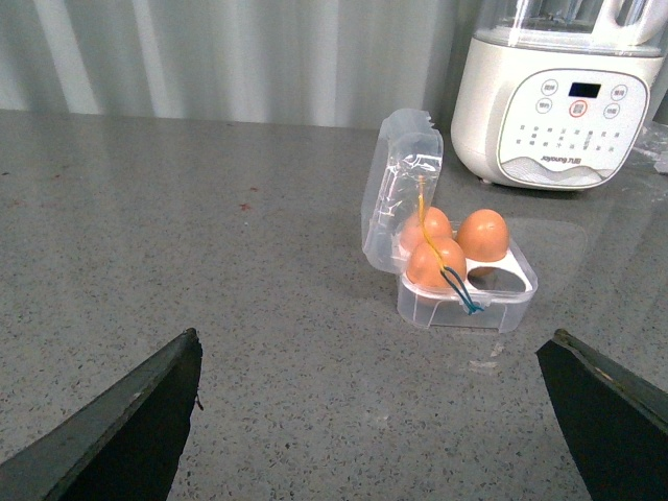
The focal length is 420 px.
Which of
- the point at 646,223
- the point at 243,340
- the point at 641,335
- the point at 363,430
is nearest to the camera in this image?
the point at 363,430

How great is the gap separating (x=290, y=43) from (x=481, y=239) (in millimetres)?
532

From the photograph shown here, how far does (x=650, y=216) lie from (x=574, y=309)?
0.890 feet

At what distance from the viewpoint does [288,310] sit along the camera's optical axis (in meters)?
0.320

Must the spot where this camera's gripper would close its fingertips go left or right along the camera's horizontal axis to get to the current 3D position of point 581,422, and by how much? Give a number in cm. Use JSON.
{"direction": "right", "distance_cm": 4.3}

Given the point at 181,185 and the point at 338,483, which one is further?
the point at 181,185

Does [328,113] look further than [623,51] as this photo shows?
Yes

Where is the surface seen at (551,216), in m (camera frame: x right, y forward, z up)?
(0.259, 0.491, 0.047)

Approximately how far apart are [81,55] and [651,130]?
95.0 cm

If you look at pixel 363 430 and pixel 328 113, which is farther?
pixel 328 113

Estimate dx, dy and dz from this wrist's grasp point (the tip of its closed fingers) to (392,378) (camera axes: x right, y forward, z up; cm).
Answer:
(2.9, 16.5, -5.7)

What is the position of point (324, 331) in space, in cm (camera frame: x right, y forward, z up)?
(-0.7, 30.1, -5.4)

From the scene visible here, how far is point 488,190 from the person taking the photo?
0.544 meters

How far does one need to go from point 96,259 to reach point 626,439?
0.393 meters

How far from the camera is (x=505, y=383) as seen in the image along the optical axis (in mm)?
268

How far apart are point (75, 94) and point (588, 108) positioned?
80.9 cm

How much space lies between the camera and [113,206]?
45.7 cm

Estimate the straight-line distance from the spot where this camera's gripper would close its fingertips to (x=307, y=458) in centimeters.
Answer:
14.6

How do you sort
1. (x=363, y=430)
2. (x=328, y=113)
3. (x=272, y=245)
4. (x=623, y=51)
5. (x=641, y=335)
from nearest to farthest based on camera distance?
(x=363, y=430) < (x=641, y=335) < (x=272, y=245) < (x=623, y=51) < (x=328, y=113)

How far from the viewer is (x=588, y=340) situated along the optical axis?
12.09 inches

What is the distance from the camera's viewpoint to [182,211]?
0.453m

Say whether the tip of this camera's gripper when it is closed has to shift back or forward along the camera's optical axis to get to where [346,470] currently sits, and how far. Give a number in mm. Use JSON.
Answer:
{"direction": "forward", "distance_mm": 112}

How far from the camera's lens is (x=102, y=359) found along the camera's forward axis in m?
0.268

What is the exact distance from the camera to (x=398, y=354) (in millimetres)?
285

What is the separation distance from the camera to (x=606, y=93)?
0.447 metres

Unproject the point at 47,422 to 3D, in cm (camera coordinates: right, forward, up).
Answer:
(-15.8, 22.9, -9.2)

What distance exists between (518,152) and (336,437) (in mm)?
405
